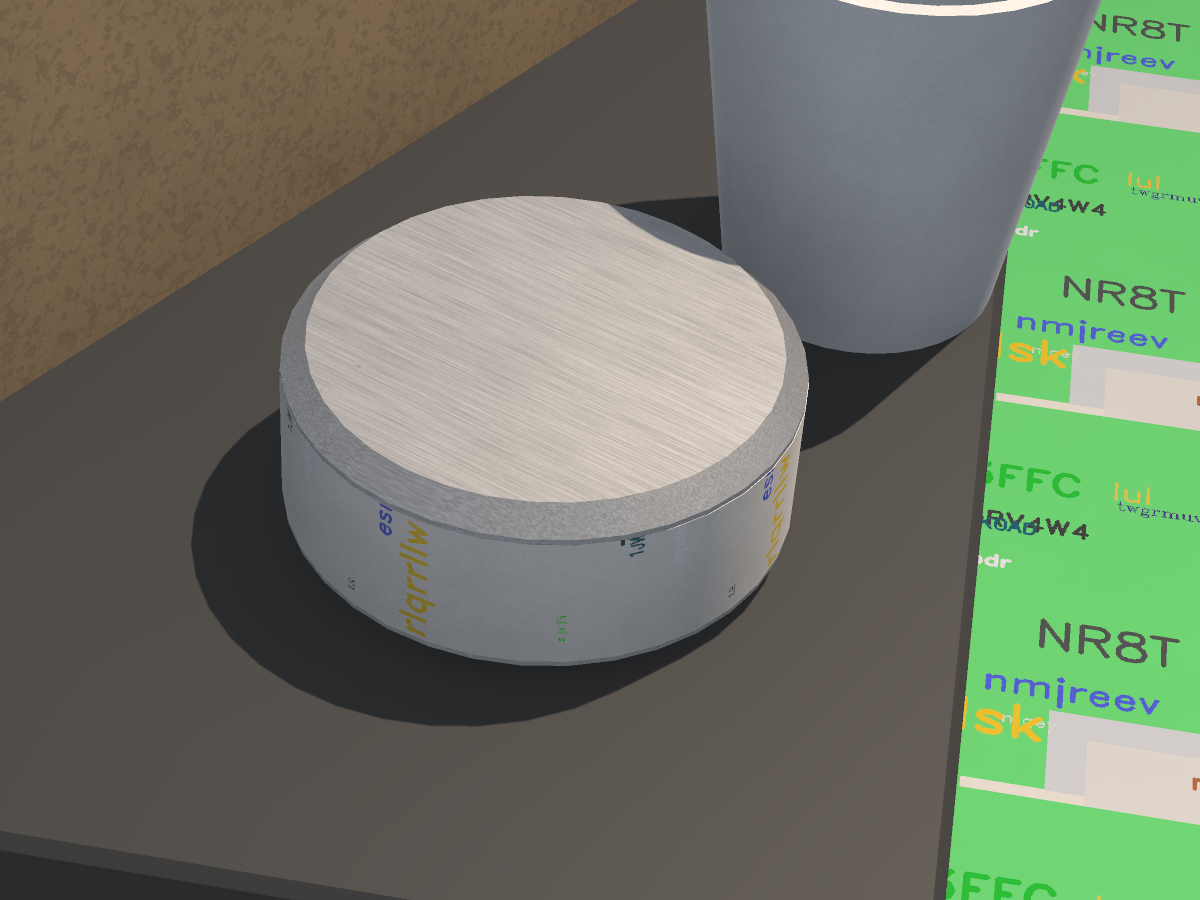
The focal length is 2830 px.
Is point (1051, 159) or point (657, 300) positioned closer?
point (657, 300)

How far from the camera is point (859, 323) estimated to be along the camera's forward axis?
50.5cm

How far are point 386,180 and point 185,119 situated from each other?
0.06 metres

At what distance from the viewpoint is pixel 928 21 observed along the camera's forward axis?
45.2 centimetres

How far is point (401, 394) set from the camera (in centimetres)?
44.1

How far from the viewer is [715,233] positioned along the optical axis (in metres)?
0.54

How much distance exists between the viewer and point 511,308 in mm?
459

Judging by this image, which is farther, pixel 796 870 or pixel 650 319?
pixel 650 319

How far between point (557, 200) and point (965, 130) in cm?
7.0

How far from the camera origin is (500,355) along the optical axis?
1.475 ft

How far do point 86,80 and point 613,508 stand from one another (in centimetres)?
11.8

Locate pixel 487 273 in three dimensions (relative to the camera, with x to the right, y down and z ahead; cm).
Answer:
(-1.8, -2.9, 46.5)

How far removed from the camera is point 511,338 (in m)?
0.45

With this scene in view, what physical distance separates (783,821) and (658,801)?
1.9 centimetres

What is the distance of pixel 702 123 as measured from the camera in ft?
1.84

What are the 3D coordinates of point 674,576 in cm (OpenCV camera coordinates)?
(1.1, 1.9, 43.7)
